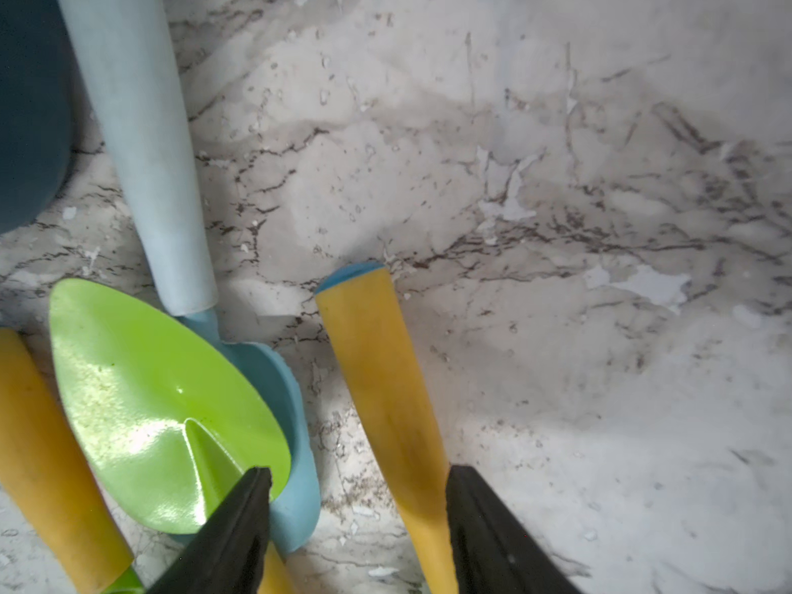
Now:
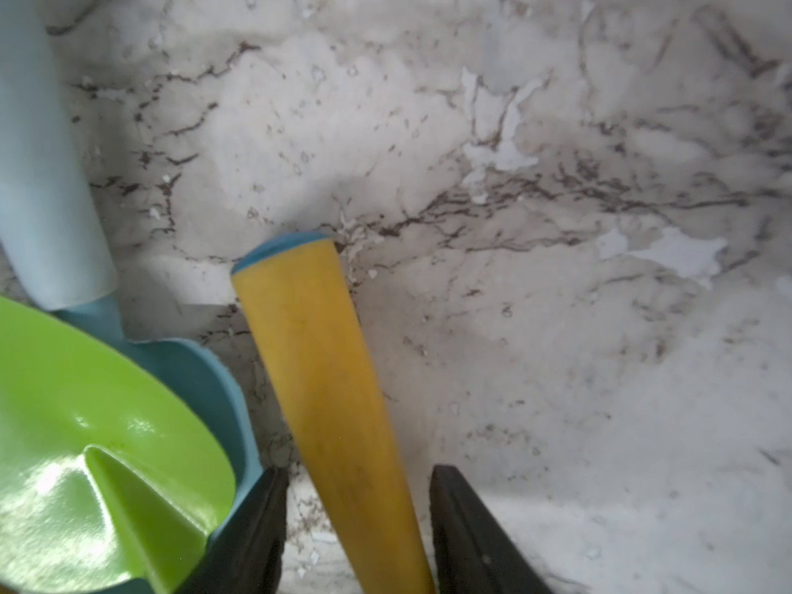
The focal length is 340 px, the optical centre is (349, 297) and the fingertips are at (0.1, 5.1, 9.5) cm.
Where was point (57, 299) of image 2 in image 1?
[181, 309]
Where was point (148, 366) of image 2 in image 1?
[235, 363]
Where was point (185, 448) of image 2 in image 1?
[255, 429]
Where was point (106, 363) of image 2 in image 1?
[207, 358]
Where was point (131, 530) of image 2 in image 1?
[212, 487]
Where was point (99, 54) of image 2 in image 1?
[213, 135]
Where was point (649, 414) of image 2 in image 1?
[633, 415]
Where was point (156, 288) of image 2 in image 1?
[241, 304]
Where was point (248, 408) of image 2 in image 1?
[304, 401]
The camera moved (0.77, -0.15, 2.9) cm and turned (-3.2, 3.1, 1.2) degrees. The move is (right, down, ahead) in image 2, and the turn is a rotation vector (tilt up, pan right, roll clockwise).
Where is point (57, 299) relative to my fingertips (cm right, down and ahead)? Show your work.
Same point in image 1: (181, 309)
Lens distortion: small
Corrected for the turn = (181, 309) rotated by (3.2, -3.1, -1.2) degrees = (158, 294)
Parallax in x = 158 - 57 = 101 px
Pixels from centre = 158 - 349 = -191 px
Depth = (focal length · move right - pixels from centre · move ahead) / parallax = (340 · 0.77 - (-191) · 2.9) / 101 = (261.8 - (-553.9)) / 101 = 815.7 / 101 = 8.1 cm
Right of the camera = (x - centre x) · depth / focal length = (57 - 349) · 8.1 / 340 = -7.0 cm
Down from the camera = (y - centre y) · depth / focal length = (299 - 297) · 8.1 / 340 = 0.0 cm
Offset = (right, down, depth) - fingertips = (-7.0, 0.0, 8.1) - (0.1, 5.1, 9.5) = (-7.1, -5.1, -1.4) cm
If I closed now, would that point be between the fingertips? no
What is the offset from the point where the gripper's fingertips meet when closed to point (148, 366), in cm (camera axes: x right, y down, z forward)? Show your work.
Same point in image 1: (235, 363)
Lens distortion: small
Corrected for the turn = (235, 363) rotated by (3.2, -3.1, -1.2) degrees = (217, 347)
Parallax in x = 217 - 148 = 69 px
Pixels from centre = 217 - 349 = -132 px
Depth = (focal length · move right - pixels from centre · move ahead) / parallax = (340 · 0.77 - (-132) · 2.9) / 69 = (261.8 - (-382.8)) / 69 = 644.6 / 69 = 9.3 cm
Right of the camera = (x - centre x) · depth / focal length = (148 - 349) · 9.3 / 340 = -5.5 cm
Down from the camera = (y - centre y) · depth / focal length = (366 - 297) · 9.3 / 340 = 1.9 cm
Offset = (right, down, depth) - fingertips = (-5.5, 1.9, 9.3) - (0.1, 5.1, 9.5) = (-5.6, -3.2, -0.2) cm
If I closed now, would that point be between the fingertips? no
